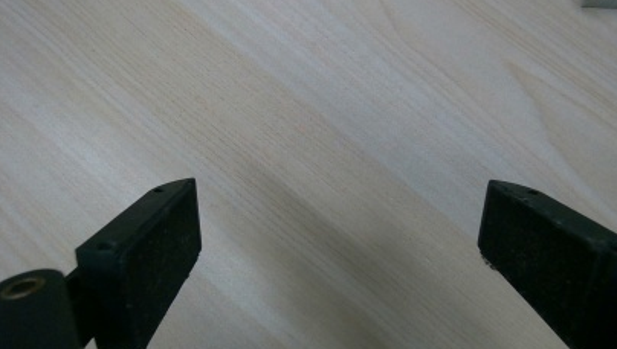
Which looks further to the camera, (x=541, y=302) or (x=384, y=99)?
(x=384, y=99)

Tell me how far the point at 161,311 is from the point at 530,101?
0.154 meters

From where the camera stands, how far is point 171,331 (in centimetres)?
13.2

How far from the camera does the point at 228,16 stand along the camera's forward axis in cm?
14.5

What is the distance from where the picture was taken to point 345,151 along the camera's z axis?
0.138 meters

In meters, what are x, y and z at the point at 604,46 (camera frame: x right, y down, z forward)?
(0.126, -0.055, 0.140)

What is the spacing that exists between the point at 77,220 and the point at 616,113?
0.229 metres

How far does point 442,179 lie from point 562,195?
0.162 feet

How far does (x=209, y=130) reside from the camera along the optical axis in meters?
0.140

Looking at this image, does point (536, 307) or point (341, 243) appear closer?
point (536, 307)

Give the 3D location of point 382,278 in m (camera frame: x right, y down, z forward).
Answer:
(0.030, 0.041, 0.132)

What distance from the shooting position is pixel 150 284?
0.229 feet

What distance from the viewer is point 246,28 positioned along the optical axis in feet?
0.474

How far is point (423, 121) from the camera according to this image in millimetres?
138

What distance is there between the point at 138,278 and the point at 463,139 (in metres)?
0.126

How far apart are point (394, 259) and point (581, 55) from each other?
4.65 inches

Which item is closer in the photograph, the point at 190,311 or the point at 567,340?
the point at 567,340

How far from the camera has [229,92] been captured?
142mm

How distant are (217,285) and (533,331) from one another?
0.126 m

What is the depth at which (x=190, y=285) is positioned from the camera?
0.134m

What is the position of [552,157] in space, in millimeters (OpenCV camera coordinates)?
(101, -7, 135)
